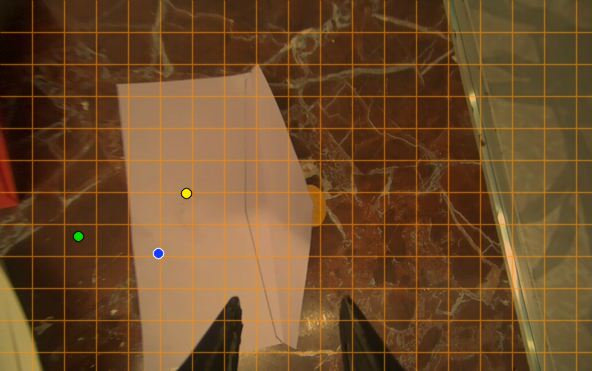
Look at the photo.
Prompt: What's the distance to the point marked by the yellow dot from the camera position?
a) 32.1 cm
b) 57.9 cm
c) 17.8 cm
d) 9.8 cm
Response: c) 17.8 cm

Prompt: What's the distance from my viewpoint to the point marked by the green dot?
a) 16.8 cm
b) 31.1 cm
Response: a) 16.8 cm

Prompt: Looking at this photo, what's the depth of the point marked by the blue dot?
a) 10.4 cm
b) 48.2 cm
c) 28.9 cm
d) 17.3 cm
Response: d) 17.3 cm

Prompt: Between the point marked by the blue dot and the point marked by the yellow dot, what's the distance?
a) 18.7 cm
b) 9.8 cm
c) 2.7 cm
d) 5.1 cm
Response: d) 5.1 cm

